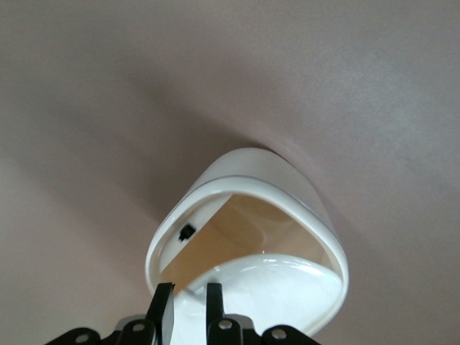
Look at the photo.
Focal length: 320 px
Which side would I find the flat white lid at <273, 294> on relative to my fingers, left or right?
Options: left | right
right
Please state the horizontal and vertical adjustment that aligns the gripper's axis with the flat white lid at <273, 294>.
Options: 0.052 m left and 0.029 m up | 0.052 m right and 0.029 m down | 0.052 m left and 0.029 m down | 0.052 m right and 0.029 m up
0.052 m right and 0.029 m down
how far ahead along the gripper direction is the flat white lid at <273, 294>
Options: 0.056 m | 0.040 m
0.056 m
